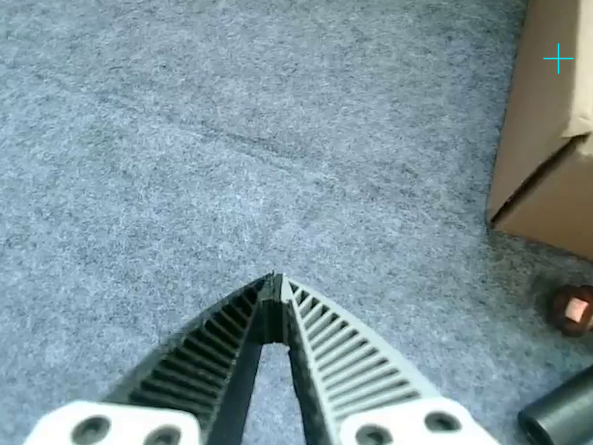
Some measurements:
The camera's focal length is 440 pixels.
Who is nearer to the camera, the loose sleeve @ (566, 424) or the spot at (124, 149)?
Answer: Between the loose sleeve @ (566, 424) and the spot at (124, 149), the lens is nearest to the loose sleeve @ (566, 424).
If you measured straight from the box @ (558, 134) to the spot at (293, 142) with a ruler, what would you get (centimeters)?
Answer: distance from the box @ (558, 134) to the spot at (293, 142) is roughly 10.8cm
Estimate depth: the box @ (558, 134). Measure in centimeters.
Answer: The range from the camera to the box @ (558, 134) is 12.9cm.
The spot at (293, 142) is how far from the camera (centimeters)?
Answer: The spot at (293, 142) is at a depth of 20.2cm.
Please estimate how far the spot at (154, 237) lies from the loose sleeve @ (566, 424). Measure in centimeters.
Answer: distance from the spot at (154, 237) to the loose sleeve @ (566, 424) is roughly 16.4cm
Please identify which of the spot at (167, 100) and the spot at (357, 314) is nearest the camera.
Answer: Between the spot at (167, 100) and the spot at (357, 314), the one closer to the camera is the spot at (357, 314).
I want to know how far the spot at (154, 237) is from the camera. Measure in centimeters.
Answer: The distance from the camera to the spot at (154, 237) is 18.4cm.
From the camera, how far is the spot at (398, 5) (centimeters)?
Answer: Relative to the camera, the spot at (398, 5) sits at a depth of 23.8cm.
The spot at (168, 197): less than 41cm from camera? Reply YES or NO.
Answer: YES.
